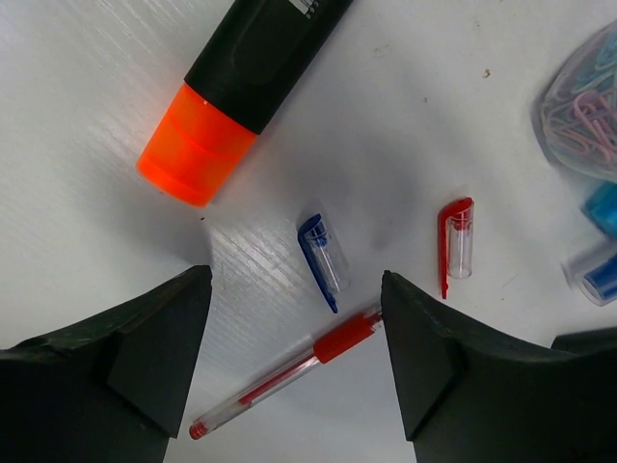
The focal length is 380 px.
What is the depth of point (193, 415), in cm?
19.7
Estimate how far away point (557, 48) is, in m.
0.131
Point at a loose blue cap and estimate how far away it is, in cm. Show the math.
Location: (323, 258)
Opposite edges: (312, 270), (342, 256)
Apparent span = √((342 − 312)² + (270 − 256)²) = 33 px
Real span ≈ 1.4 cm
Distance from the camera = focal length × real span ÷ apparent span = 380 × 1.4 ÷ 33 = 16.1 cm
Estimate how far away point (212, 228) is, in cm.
14.6
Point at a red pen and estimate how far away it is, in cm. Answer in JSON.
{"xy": [289, 371], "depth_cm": 18.7}
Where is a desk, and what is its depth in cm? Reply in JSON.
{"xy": [96, 193], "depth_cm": 13.4}
